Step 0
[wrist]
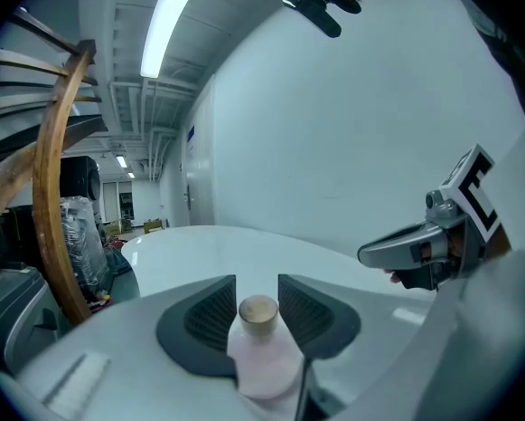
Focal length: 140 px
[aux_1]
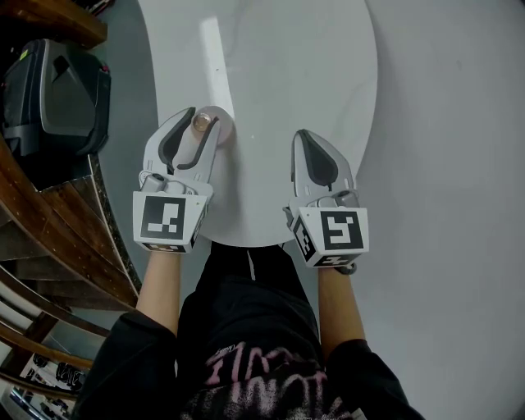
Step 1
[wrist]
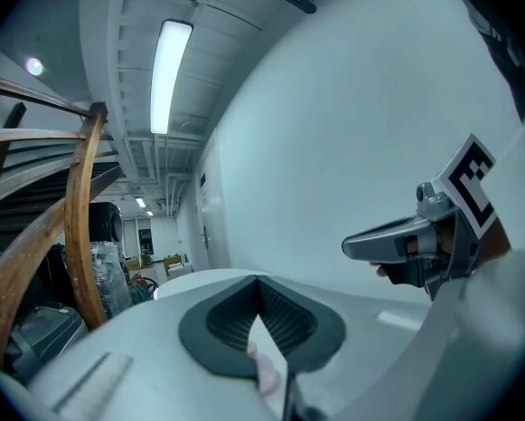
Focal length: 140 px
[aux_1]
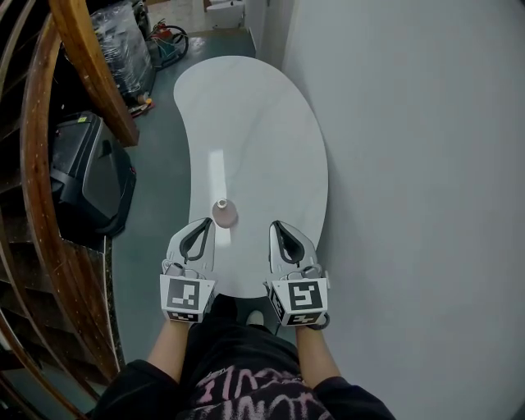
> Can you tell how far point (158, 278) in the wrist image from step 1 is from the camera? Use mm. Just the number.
3236
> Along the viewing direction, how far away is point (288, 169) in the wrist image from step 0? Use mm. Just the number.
538
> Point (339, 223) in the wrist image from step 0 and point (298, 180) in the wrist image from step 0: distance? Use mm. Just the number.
215
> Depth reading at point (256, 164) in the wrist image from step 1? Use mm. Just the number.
785
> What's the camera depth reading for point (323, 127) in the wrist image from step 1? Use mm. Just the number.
448
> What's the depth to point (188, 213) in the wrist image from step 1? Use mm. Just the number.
2720
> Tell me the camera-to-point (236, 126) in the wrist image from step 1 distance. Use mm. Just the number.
929
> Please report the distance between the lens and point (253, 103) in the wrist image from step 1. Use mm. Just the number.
747
